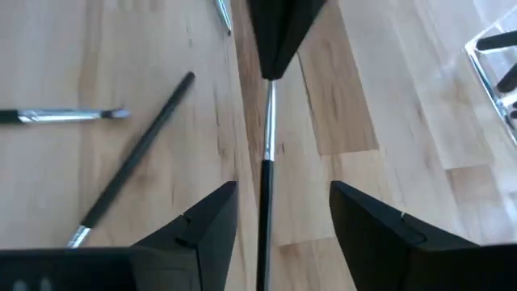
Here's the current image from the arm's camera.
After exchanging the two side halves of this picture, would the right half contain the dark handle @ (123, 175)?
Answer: Yes.
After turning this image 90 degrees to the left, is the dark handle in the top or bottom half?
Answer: Bottom.
